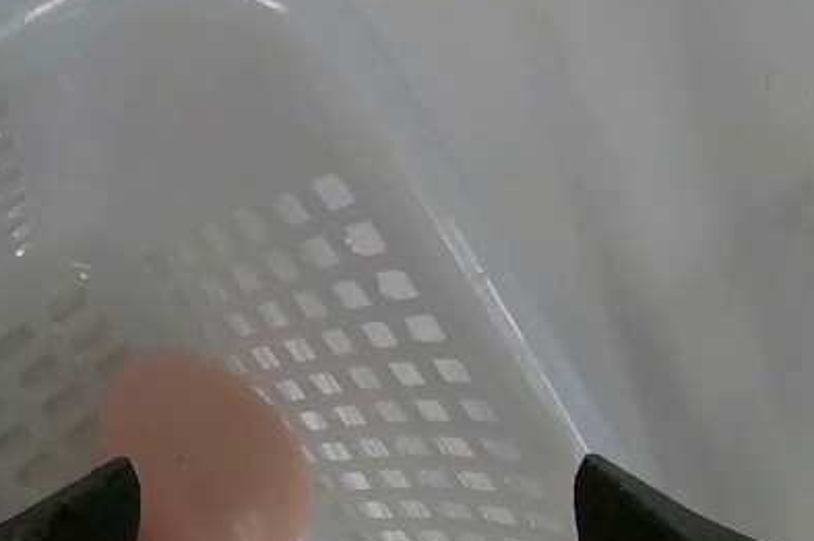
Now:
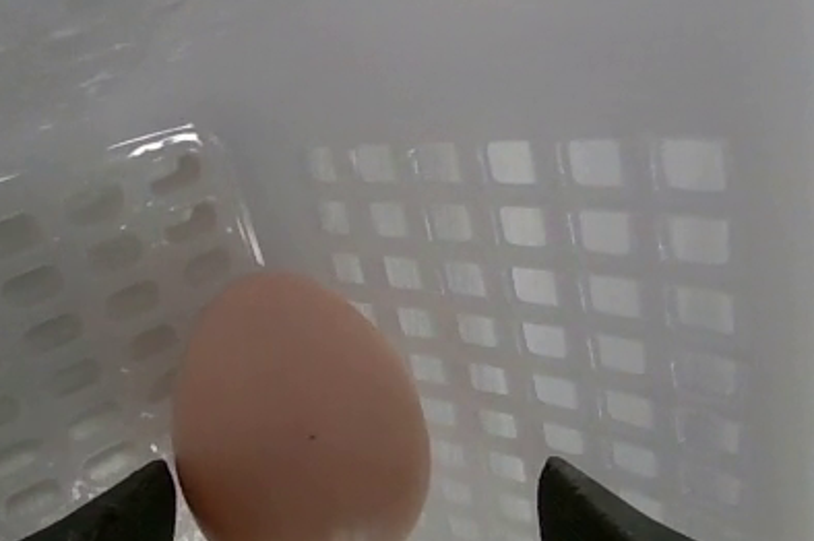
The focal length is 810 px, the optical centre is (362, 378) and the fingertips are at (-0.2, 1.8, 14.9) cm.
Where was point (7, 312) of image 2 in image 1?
out of view
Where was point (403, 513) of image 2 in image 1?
[289, 509]
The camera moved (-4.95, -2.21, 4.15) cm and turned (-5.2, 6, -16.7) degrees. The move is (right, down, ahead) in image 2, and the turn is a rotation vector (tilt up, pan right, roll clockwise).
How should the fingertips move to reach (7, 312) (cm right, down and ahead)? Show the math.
Same point in image 1: out of view, so can't triangulate
Depth ≈ 14.2 cm
Right of the camera = (x - centre x) * depth / focal length = (7 - 362) * 14.2 / 810 = -6.2 cm
Down from the camera = (y - centre y) * depth / focal length = (312 - 378) * 14.2 / 810 = -1.2 cm
From the fingertips = (right, down, depth) - fingertips = (-6.2, -1.2, 14.2) - (-0.2, 1.8, 14.9) = (-6.0, -3.0, -0.7) cm
Would the fingertips close on that exact spot? no
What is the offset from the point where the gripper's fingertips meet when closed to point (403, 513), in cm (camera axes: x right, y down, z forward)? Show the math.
Same point in image 1: (289, 509)
Lens distortion: small
Corrected for the turn = (289, 509) rotated by (5.2, -6, 16.7) degrees = (180, 398)
Disparity in x = 180 - 403 = -223 px
Pixels from centre = 180 - 362 = -182 px
Depth = (focal length * move right - pixels from centre * move ahead) / disparity = (810 * (-4.95) - (-182) * 4.15) / (-223) = (-4009.5 - (-755.3)) / (-223) = -3254.2 / (-223) = 14.6 cm
Right of the camera = (x - centre x) * depth / focal length = (403 - 362) * 14.6 / 810 = 0.7 cm
Down from the camera = (y - centre y) * depth / focal length = (513 - 378) * 14.6 / 810 = 2.4 cm
From the fingertips = (right, down, depth) - fingertips = (0.7, 2.4, 14.6) - (-0.2, 1.8, 14.9) = (0.9, 0.6, -0.3) cm
Would the fingertips close on that exact spot? yes
